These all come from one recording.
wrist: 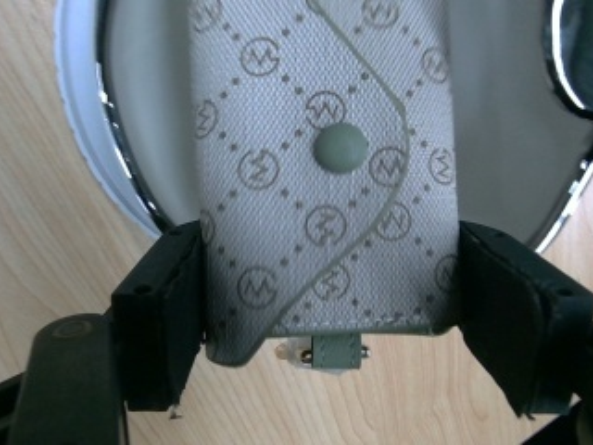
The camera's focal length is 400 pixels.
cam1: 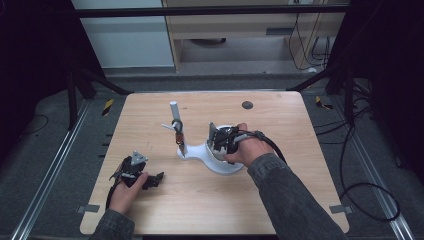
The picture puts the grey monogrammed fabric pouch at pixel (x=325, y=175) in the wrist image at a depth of 7.5 cm.
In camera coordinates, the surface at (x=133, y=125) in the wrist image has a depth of 9.6 cm.
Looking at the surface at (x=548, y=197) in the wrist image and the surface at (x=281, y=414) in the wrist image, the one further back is the surface at (x=281, y=414) in the wrist image.
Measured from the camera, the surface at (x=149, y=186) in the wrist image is 9.4 cm away.
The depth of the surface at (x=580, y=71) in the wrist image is 8.0 cm.
